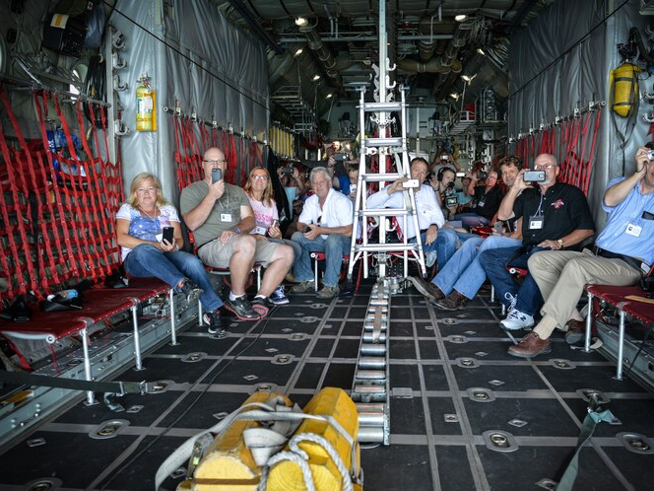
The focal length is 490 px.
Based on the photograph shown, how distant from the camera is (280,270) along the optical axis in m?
4.83

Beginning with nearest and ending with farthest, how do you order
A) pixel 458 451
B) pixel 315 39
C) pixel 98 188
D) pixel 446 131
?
pixel 458 451, pixel 98 188, pixel 315 39, pixel 446 131

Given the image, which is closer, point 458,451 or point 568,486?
point 568,486

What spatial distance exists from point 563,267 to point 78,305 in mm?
3186

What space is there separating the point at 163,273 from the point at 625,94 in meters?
4.24

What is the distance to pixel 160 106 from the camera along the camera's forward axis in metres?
4.58

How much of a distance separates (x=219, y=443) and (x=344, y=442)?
36cm

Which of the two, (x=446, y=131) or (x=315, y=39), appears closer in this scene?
(x=315, y=39)

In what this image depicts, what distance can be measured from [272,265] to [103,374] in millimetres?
2050

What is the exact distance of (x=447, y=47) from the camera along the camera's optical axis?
1002 cm

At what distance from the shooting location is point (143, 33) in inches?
178

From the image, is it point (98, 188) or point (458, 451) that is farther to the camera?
point (98, 188)

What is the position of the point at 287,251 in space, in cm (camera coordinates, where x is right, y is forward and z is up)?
(-39, 484, -6)

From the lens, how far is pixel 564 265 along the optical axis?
3442 mm

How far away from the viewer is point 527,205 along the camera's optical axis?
13.9ft

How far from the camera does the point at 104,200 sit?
4.20 m

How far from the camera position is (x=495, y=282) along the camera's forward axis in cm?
432

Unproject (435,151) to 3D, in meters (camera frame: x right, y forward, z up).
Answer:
(3.82, 17.12, 3.29)

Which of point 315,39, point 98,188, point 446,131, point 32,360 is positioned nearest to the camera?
point 32,360

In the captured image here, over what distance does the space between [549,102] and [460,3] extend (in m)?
1.69

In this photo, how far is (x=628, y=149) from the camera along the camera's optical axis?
447 cm

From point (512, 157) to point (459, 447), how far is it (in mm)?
3638

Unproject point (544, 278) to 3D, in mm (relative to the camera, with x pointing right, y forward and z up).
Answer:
(1648, 3678, -250)
